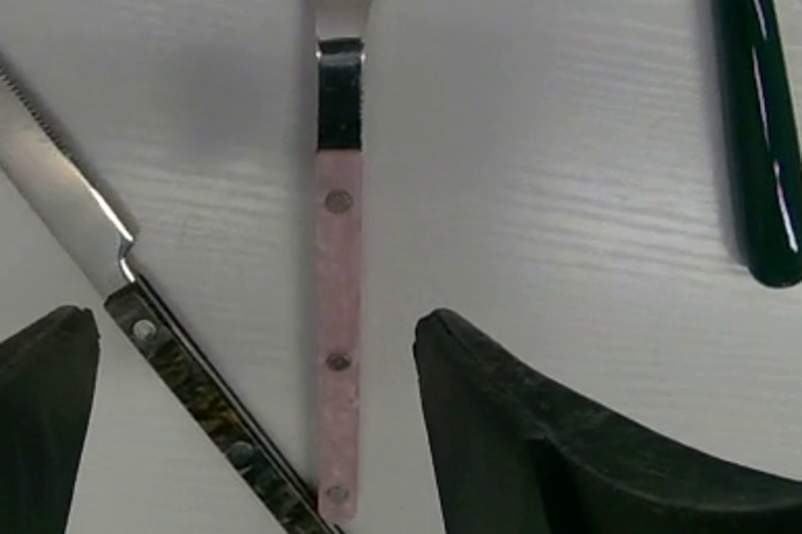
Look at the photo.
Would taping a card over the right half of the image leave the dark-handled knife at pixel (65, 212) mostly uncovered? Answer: Yes.
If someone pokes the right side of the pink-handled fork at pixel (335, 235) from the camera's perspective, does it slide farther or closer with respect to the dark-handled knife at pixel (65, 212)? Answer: Closer.
